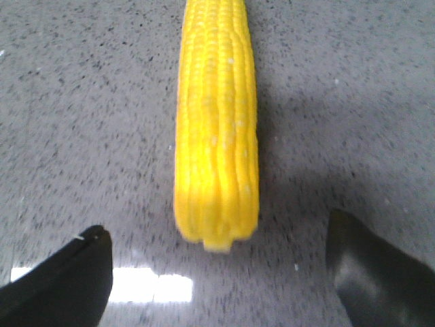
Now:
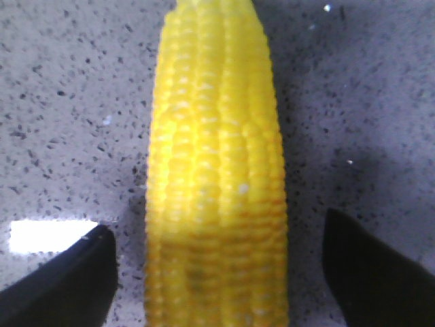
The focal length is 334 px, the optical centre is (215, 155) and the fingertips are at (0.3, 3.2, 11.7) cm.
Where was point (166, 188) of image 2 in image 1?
[190, 64]
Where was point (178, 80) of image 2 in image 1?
[197, 12]
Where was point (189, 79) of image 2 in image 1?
[203, 11]
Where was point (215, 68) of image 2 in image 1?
[216, 5]
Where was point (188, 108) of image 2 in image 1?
[202, 25]
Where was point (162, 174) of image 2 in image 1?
[188, 59]
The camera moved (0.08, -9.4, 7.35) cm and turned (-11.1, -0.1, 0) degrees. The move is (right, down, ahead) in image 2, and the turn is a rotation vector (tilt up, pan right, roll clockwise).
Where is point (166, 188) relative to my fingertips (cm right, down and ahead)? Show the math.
Same point in image 1: (190, 64)
Lens distortion: small
Corrected for the turn = (190, 64) rotated by (11.1, 0.1, 0) degrees = (189, -10)
Disparity in y = -10 - 188 = -198 px
Pixels from centre = -10 - 155 = -165 px
Depth = (focal length * move down - pixels from centre * move ahead) / disparity = (334 * (-9.4) - (-165) * 7.35) / (-198) = (-3139.6 - (-1212.75)) / (-198) = -1926.85 / (-198) = 9.7 cm
Right of the camera = (x - centre x) * depth / focal length = (166 - 215) * 9.7 / 334 = -1.4 cm
Down from the camera = (y - centre y) * depth / focal length = (188 - 155) * 9.7 / 334 = 1.0 cm
Offset = (right, down, depth) - fingertips = (-1.4, 1.0, 9.7) - (0.3, 3.2, 11.7) = (-1.7, -2.2, -2.0) cm
Between the fingers? no
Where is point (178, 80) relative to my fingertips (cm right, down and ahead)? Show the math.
Same point in image 1: (197, 12)
Lens distortion: small
Corrected for the turn = (197, 12) rotated by (11.1, 0.1, 0) degrees = (196, -73)
Disparity in y = -73 - 80 = -153 px
Pixels from centre = -73 - 155 = -228 px
Depth = (focal length * move down - pixels from centre * move ahead) / disparity = (334 * (-9.4) - (-228) * 7.35) / (-153) = (-3139.6 - (-1675.8)) / (-153) = -1463.8 / (-153) = 9.6 cm
Right of the camera = (x - centre x) * depth / focal length = (178 - 215) * 9.6 / 334 = -1.1 cm
Down from the camera = (y - centre y) * depth / focal length = (80 - 155) * 9.6 / 334 = -2.2 cm
Offset = (right, down, depth) - fingertips = (-1.1, -2.2, 9.6) - (0.3, 3.2, 11.7) = (-1.4, -5.4, -2.1) cm
Between the fingers? no
